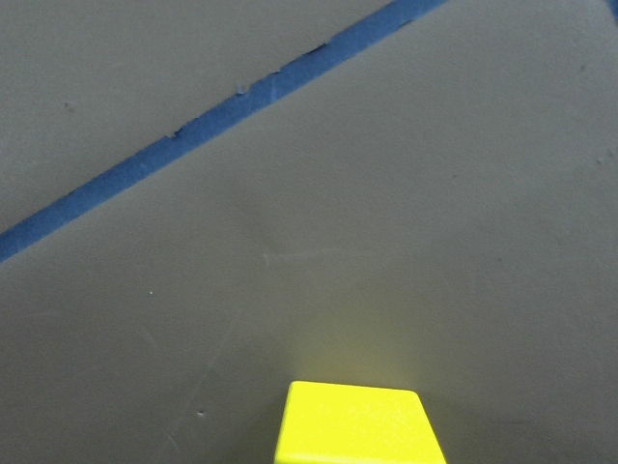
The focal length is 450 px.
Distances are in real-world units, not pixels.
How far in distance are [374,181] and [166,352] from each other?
0.106 metres

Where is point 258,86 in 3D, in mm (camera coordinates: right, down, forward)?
(-19, -55, 168)

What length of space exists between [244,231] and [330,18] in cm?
8.5

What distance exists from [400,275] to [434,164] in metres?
0.043

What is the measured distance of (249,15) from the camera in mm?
166

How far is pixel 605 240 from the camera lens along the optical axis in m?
0.168

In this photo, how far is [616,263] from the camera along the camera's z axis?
168 mm

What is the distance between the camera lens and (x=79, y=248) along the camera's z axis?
0.577ft

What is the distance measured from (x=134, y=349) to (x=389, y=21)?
15.9 centimetres

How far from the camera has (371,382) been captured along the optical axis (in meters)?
0.175

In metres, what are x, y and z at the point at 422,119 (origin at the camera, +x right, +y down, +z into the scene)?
(0.042, -0.043, 0.167)

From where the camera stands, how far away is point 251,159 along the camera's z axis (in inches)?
6.70

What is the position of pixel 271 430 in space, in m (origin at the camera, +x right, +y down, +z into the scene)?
(-0.015, 0.079, 0.179)

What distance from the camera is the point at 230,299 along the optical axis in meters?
0.175

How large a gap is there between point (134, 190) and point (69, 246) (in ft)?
0.113

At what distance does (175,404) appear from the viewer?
180 mm

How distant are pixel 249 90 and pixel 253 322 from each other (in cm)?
8.9

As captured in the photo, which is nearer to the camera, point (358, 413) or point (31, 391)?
point (358, 413)

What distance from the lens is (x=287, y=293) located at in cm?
17.4

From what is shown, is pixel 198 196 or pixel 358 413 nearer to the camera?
pixel 358 413
